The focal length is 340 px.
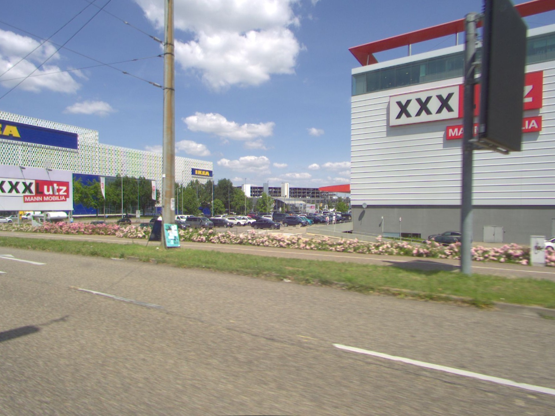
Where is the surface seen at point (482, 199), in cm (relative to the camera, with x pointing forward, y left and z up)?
(4773, -2755, 106)

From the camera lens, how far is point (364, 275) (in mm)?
7801

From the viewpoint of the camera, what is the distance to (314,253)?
41.9 ft

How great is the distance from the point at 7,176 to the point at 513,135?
39.2m

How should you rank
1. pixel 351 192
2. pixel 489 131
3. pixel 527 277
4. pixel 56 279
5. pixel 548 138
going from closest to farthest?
pixel 489 131 → pixel 56 279 → pixel 527 277 → pixel 548 138 → pixel 351 192

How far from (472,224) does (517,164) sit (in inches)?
1845

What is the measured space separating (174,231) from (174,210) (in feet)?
2.41

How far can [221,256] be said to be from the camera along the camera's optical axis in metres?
10.9

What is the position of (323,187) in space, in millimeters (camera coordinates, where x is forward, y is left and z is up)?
(59154, -7821, 3327)

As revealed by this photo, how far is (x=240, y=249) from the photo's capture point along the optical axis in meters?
13.4

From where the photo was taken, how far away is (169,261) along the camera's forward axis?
33.6ft

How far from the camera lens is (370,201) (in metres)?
55.2

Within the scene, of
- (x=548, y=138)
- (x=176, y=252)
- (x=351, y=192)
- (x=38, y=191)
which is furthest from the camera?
(x=351, y=192)

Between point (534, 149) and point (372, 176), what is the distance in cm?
2002

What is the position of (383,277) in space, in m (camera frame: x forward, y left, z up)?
(7.66, -2.32, -1.49)

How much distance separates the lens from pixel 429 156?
51.0 m

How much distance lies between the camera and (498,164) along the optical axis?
46908mm

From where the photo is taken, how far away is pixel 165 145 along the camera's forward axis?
496 inches

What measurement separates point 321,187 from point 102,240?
45.8 m

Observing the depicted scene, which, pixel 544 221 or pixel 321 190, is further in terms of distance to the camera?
pixel 321 190

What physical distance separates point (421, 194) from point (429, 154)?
5683 mm

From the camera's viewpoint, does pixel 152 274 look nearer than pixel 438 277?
No

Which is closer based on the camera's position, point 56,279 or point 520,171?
point 56,279
